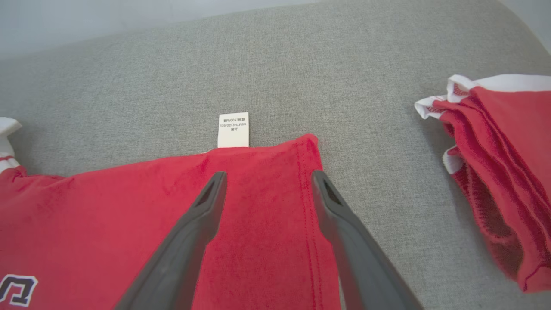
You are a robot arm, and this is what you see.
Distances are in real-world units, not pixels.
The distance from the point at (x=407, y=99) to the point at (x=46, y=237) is thirteen inches.
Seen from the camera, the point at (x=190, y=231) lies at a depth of three inches.
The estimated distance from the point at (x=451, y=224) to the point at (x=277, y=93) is seven inches.
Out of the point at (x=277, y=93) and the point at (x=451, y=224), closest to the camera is the point at (x=451, y=224).
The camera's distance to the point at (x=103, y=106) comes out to eight inches.
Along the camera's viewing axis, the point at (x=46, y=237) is six inches out.
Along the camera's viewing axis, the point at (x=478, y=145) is five inches out.
